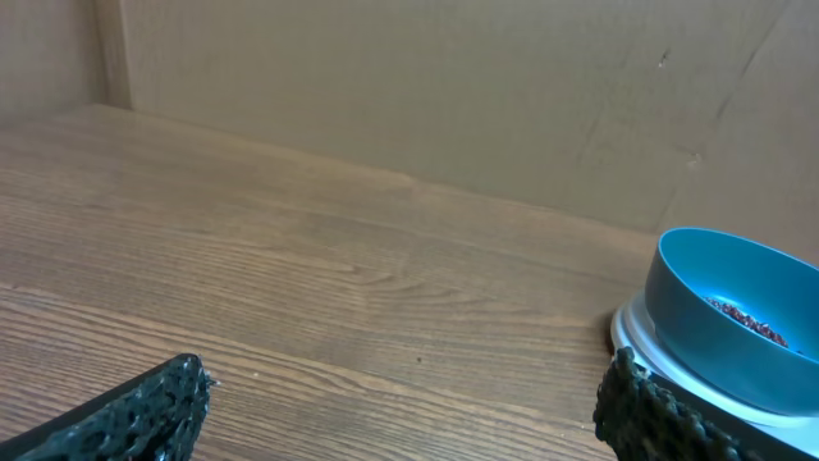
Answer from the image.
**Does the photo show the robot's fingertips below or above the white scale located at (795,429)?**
above

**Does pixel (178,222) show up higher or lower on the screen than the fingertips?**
higher

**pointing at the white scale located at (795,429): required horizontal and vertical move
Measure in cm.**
27.0 to the right / 18.0 down

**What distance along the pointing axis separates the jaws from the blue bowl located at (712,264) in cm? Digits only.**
26.0

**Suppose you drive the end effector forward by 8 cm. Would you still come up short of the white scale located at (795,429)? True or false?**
true

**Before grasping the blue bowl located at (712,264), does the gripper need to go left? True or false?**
false

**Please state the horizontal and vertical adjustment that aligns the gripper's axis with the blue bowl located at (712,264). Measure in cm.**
27.9 to the right / 12.3 down

